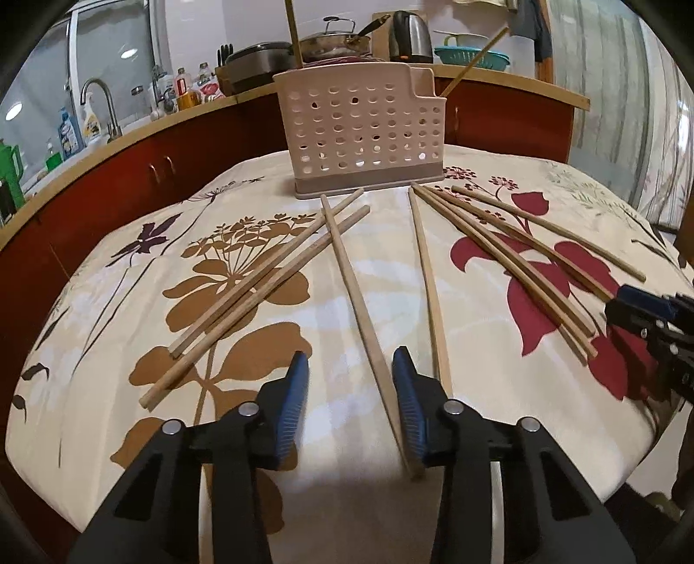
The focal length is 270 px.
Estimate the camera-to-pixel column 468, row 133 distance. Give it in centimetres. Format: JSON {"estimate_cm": 56.8}
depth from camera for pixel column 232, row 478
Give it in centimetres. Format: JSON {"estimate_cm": 4.9}
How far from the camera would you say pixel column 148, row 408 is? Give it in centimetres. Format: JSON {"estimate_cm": 11.3}
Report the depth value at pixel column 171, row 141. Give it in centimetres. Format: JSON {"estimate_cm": 57.3}
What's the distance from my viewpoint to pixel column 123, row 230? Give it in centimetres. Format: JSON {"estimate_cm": 34.2}
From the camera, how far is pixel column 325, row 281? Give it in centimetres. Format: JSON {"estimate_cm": 17.8}
